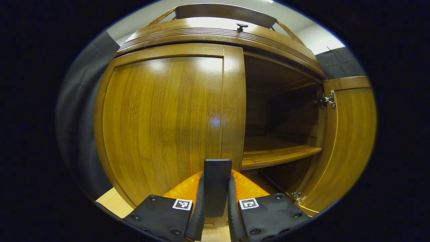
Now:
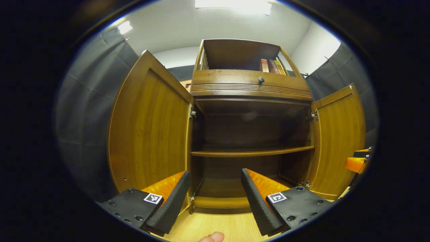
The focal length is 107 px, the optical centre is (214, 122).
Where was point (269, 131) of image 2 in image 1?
[252, 114]
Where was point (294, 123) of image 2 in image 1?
[290, 106]
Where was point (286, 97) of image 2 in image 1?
[288, 57]
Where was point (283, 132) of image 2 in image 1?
[272, 117]
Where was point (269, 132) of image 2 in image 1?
[251, 115]
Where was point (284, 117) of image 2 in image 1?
[274, 96]
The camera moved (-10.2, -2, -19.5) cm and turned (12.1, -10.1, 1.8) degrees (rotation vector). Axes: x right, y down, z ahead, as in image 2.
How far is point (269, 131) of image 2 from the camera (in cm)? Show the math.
In image 1: (252, 114)
Lens distortion: too large to triangulate
Depth ~ 63.5 cm
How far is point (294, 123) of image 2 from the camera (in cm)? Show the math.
In image 1: (290, 106)
Lens distortion: too large to triangulate
Depth ~ 47.8 cm
